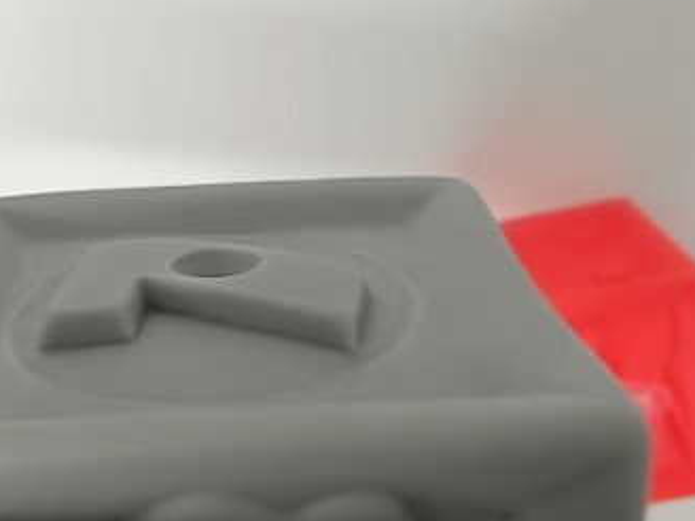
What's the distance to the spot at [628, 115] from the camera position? approx. 27.6cm
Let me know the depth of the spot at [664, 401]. approx. 24.5cm
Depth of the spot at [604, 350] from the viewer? approx. 24.0cm
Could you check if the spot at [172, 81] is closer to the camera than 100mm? nope
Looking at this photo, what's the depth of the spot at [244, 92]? approx. 26.7cm
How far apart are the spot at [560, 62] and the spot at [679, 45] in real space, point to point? approx. 2.9cm
